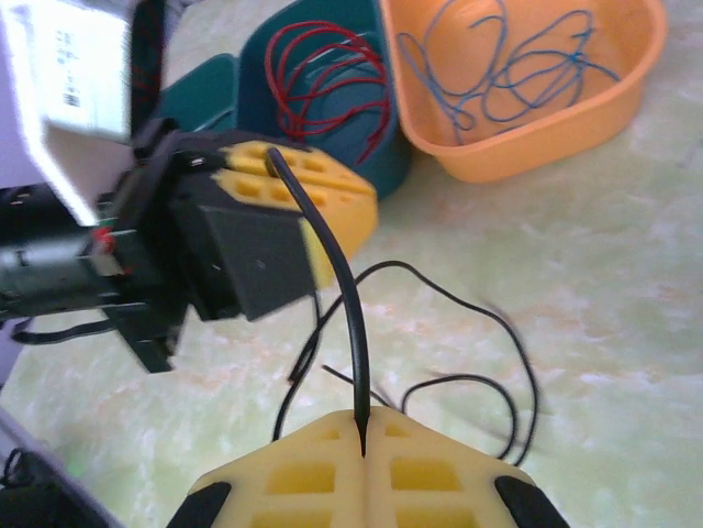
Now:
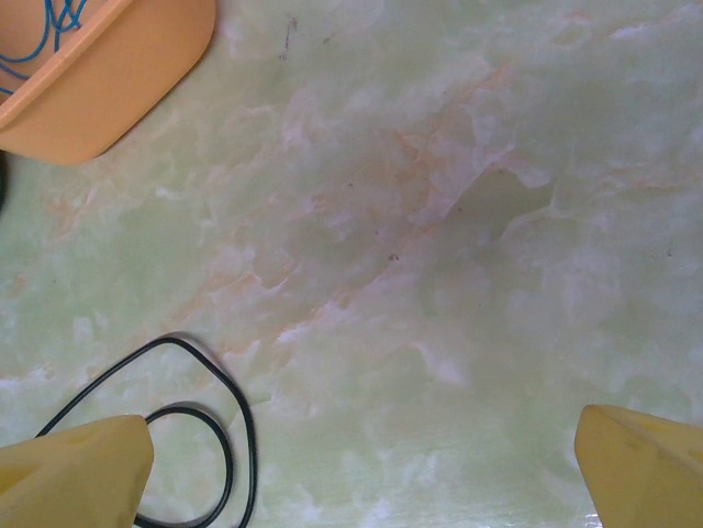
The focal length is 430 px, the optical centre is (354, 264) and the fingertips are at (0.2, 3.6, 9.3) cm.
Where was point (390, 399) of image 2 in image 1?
[666, 473]
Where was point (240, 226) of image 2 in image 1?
[583, 279]
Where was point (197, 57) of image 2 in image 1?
[603, 141]
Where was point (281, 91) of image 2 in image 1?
[667, 192]
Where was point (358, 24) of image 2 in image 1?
out of view
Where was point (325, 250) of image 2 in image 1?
[654, 331]
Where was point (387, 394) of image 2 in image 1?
[664, 467]
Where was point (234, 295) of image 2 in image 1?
[555, 327]
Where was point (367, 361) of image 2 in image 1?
[654, 432]
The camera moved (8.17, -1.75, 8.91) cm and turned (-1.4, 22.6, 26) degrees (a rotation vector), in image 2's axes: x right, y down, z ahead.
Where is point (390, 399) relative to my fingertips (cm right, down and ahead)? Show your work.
Match in image 1: (666, 473)
Lens distortion: small
With the camera's turn undone = (666, 473) rotated by (1.4, -22.6, -26) degrees = (502, 329)
Disparity in x = 502 - 390 = 112 px
Pixels from centre = 502 - 354 = 148 px
Depth = (focal length * move right - pixels from centre * move ahead) / disparity = (430 * 8.17 - 148 * 8.91) / 112 = (3513.1 - 1318.68) / 112 = 2194.42 / 112 = 19.6 cm
Right of the camera = (x - centre x) * depth / focal length = (390 - 354) * 19.6 / 430 = 1.6 cm
Down from the camera = (y - centre y) * depth / focal length = (399 - 264) * 19.6 / 430 = 6.2 cm
Offset = (right, down, depth) - fingertips = (1.6, 6.2, 19.6) - (0.2, 3.6, 9.3) = (1.4, 2.6, 10.3) cm
Would closing now pinch that exact spot? no
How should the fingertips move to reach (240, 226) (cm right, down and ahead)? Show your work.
Match in image 1: (583, 279)
Lens distortion: small
With the camera's turn undone = (583, 279) rotated by (1.4, -22.6, -26) degrees = (384, 212)
Disparity in x = 384 - 240 = 144 px
Pixels from centre = 384 - 354 = 30 px
Depth = (focal length * move right - pixels from centre * move ahead) / disparity = (430 * 8.17 - 30 * 8.91) / 144 = (3513.1 - 267.3) / 144 = 3245.8 / 144 = 22.5 cm
Right of the camera = (x - centre x) * depth / focal length = (240 - 354) * 22.5 / 430 = -6.0 cm
Down from the camera = (y - centre y) * depth / focal length = (226 - 264) * 22.5 / 430 = -2.0 cm
Offset = (right, down, depth) - fingertips = (-6.0, -2.0, 22.5) - (0.2, 3.6, 9.3) = (-6.2, -5.6, 13.2) cm
Would closing now pinch that exact spot? no
